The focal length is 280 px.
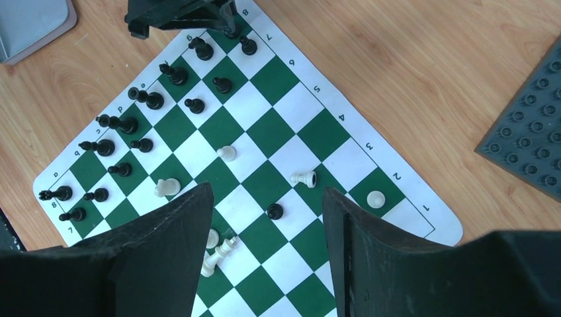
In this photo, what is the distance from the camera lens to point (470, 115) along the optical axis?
25.1 cm

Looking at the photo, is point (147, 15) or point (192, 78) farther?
point (192, 78)

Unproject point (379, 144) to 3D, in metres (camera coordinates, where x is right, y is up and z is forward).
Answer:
(0.095, 0.011, 0.264)

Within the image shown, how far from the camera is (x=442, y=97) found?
0.840 feet

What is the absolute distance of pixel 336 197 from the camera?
0.399 ft

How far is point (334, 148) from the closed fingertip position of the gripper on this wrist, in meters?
0.138

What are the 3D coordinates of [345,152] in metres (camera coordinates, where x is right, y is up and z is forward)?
(0.064, 0.004, 0.269)

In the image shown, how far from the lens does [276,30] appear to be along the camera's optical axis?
0.935 ft

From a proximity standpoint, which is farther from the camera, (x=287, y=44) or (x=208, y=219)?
(x=287, y=44)

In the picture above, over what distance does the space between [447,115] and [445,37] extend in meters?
0.072

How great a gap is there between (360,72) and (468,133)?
0.110m

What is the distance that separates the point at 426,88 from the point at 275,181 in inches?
6.48

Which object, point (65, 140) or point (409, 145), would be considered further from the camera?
point (65, 140)

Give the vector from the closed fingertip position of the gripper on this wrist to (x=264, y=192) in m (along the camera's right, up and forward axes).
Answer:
(-0.007, -0.017, 0.132)

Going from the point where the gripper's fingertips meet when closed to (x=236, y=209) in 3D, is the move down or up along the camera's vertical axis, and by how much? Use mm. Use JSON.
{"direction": "down", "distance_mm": 35}

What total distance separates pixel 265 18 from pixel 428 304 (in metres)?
0.295

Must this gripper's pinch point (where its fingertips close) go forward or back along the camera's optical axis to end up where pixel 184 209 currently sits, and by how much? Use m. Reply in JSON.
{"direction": "back", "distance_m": 0.042}

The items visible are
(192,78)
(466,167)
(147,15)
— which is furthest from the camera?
(192,78)

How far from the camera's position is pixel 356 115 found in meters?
0.268

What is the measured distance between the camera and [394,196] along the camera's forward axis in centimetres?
26.0

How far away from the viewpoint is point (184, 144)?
0.983 feet

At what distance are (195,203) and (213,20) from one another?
7.46 inches

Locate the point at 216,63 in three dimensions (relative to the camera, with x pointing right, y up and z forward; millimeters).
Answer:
(-64, 97, 296)

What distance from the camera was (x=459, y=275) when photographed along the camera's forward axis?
0.129 feet

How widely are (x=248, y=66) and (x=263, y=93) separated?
33 mm

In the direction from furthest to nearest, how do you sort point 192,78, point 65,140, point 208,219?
point 65,140
point 192,78
point 208,219

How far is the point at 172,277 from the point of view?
8.8cm
